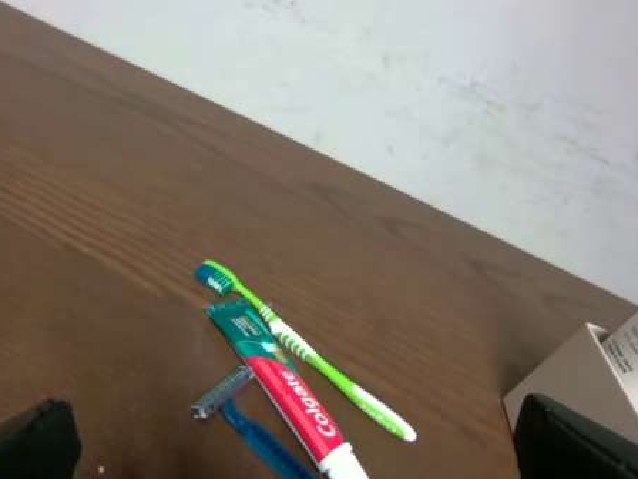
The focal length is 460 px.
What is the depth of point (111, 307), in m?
0.29
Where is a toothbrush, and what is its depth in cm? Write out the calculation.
Position in the image: (214, 275)
Edges: (202, 265), (417, 437)
Apparent size = √((417 − 202)² + (437 − 265)²) = 275 px
Real size ≈ 18.4 cm
Distance from the camera = focal length × real size ÷ apparent size = 460 × 18.4 ÷ 275 = 30.8 cm
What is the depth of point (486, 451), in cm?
31.4
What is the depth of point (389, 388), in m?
0.33
